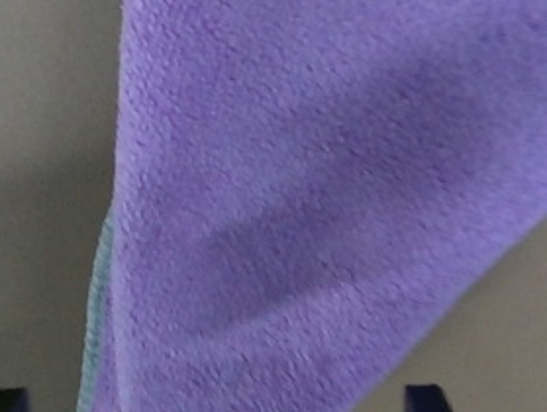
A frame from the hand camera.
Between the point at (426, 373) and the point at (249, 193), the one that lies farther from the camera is the point at (426, 373).
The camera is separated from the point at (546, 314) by 23 cm.
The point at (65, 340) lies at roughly 24 cm from the camera.
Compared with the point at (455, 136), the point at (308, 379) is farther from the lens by 3 cm.
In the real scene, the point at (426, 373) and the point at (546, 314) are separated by 4 cm, point to point.
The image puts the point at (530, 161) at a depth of 18 cm.
